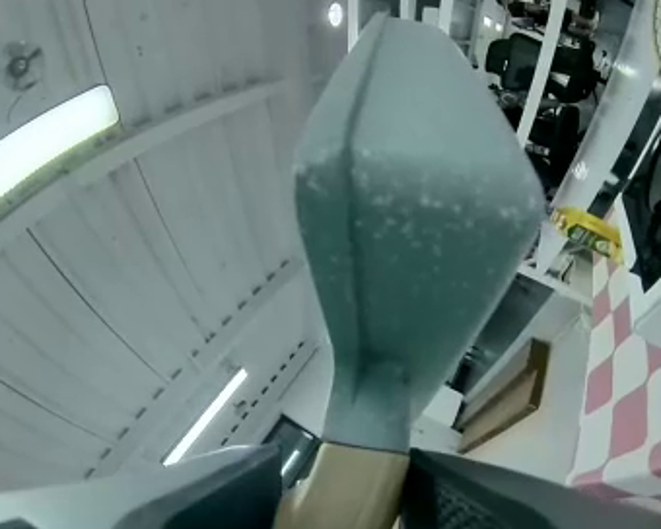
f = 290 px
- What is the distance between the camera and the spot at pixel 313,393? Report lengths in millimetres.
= 3960
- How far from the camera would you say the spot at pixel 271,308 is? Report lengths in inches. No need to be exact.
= 126
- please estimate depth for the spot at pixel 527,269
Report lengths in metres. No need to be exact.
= 1.40
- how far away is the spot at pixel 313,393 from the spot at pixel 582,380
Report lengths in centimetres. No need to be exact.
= 332
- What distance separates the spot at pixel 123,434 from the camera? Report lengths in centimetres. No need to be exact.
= 197
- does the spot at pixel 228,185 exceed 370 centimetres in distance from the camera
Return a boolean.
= False
